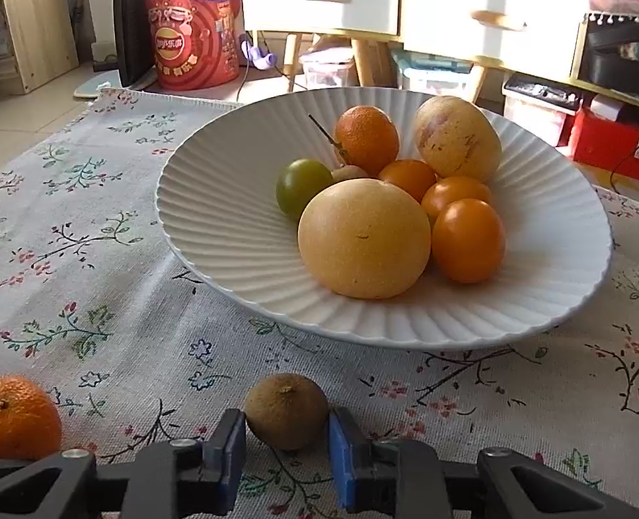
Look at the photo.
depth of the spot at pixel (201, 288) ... 20.9 cm
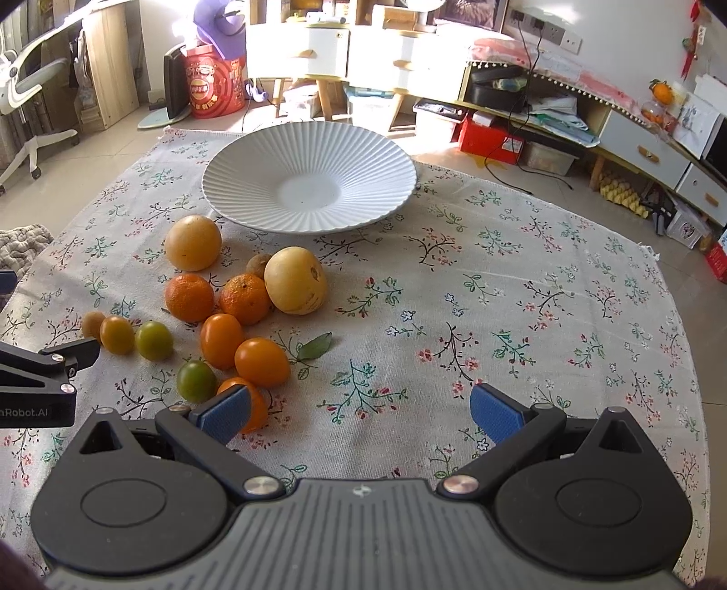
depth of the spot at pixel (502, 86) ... 84.7 cm
